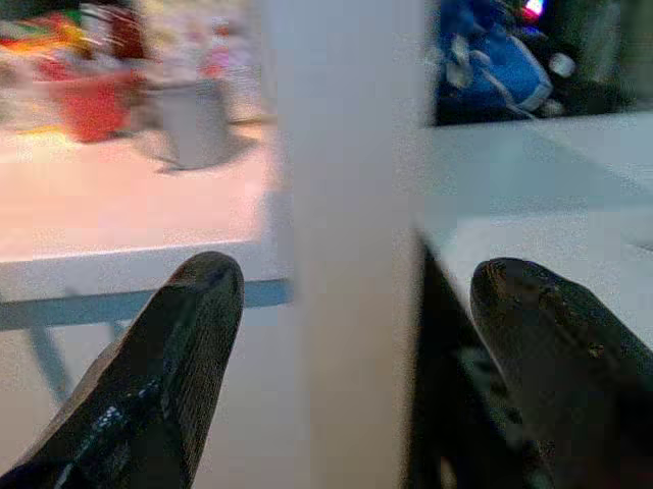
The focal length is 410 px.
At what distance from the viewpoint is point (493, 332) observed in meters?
0.094

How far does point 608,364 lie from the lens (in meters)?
0.061

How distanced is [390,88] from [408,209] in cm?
8.0

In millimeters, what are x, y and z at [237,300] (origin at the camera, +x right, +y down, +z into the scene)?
(-22, 15, 101)

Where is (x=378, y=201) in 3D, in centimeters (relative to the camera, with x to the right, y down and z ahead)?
(3.5, -2.6, 27.3)

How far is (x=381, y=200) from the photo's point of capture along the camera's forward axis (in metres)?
0.273

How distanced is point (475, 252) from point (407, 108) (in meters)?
0.197

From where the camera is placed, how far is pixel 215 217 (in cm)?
31.5

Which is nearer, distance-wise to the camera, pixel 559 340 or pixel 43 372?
pixel 559 340

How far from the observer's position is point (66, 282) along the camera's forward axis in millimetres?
293

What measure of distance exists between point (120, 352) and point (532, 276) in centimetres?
7.5

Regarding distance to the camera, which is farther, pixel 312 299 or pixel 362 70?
pixel 312 299

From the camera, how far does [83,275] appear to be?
11.44 inches

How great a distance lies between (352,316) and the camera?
32.2 cm

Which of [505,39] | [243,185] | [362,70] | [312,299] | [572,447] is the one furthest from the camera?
[505,39]

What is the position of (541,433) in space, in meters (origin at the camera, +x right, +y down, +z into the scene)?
(0.041, 0.036, 0.077)

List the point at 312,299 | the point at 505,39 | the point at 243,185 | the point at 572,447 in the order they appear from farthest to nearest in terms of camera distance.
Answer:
the point at 505,39 → the point at 243,185 → the point at 312,299 → the point at 572,447

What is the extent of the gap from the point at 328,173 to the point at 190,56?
14.30 inches

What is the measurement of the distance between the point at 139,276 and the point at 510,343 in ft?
0.879

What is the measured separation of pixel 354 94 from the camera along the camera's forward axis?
0.239m

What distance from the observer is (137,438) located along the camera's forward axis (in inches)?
2.17

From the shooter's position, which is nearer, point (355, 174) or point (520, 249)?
point (355, 174)

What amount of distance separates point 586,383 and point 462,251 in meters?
0.343
